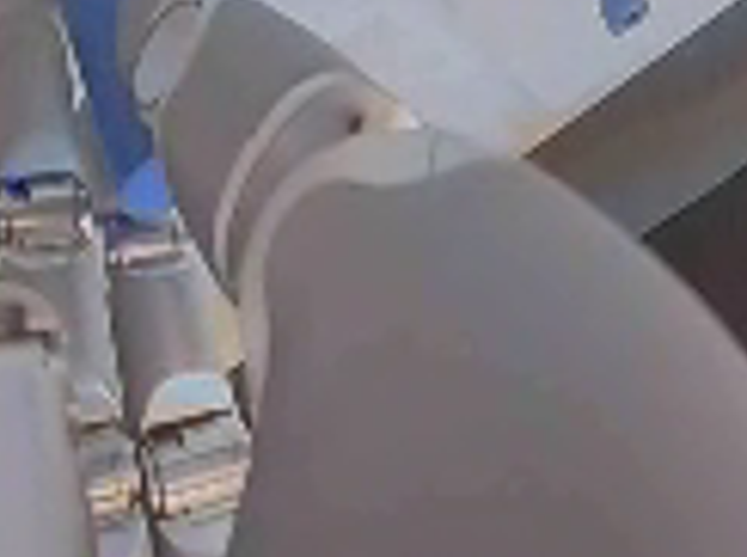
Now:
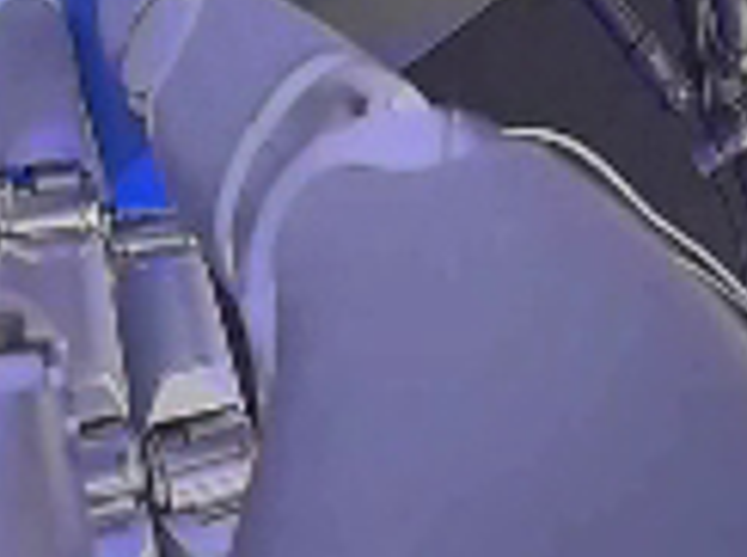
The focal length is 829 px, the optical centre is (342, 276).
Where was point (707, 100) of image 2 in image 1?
out of view
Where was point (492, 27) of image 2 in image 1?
out of view
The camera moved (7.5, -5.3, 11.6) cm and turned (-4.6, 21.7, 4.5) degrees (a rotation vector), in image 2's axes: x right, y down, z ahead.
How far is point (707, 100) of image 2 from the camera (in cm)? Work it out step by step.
Same point in image 1: out of view, so can't triangulate
Depth by eye ~ 64.8 cm
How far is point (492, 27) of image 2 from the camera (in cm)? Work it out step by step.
Same point in image 1: out of view, so can't triangulate
Depth by eye ~ 65.7 cm
